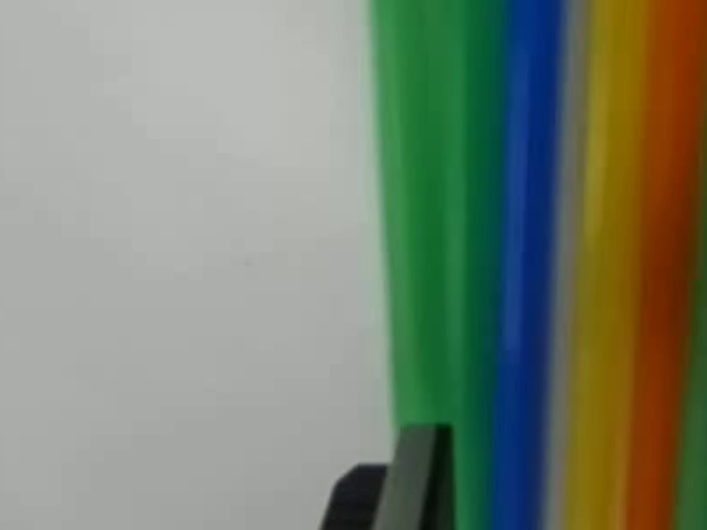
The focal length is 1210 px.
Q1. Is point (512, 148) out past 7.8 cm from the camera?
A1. Yes.

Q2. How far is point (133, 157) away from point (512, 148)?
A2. 6.5 cm.

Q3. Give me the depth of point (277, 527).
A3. 22.0 cm.

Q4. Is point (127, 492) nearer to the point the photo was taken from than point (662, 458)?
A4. No.

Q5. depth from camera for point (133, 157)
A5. 19.6 cm.

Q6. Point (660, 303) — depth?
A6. 16.1 cm.

